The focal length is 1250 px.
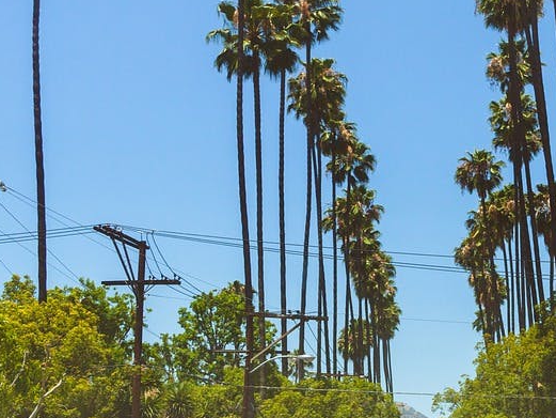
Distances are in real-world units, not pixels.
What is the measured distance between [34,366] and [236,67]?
2453 centimetres

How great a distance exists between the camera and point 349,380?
6784 centimetres

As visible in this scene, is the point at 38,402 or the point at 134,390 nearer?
the point at 38,402

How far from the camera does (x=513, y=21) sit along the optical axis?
52844 millimetres

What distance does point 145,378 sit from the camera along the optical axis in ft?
191

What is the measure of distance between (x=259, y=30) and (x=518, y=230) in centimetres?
2274

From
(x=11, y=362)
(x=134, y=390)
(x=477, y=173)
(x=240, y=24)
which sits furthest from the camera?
(x=477, y=173)

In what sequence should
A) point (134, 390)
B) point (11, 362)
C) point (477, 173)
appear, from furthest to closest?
point (477, 173)
point (134, 390)
point (11, 362)

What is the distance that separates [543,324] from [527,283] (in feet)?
30.1

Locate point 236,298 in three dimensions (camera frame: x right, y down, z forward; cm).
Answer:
(-198, 435, 6112)

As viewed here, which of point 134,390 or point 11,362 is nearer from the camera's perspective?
point 11,362

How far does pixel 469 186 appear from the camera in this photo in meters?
73.8

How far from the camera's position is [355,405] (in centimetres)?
5974

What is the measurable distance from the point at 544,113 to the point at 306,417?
1876 centimetres

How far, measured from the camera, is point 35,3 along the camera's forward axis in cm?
4942

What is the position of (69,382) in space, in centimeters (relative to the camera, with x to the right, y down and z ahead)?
(-565, 474, 3506)

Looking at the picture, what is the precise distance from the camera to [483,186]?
72.6 m

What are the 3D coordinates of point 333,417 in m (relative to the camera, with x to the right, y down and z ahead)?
(2.55, 9.57, 57.39)

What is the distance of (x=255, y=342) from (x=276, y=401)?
127 inches

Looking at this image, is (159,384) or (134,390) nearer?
(134,390)

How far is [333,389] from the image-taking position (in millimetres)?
58532

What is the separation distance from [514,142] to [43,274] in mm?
23623

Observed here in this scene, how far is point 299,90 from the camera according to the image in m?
68.2
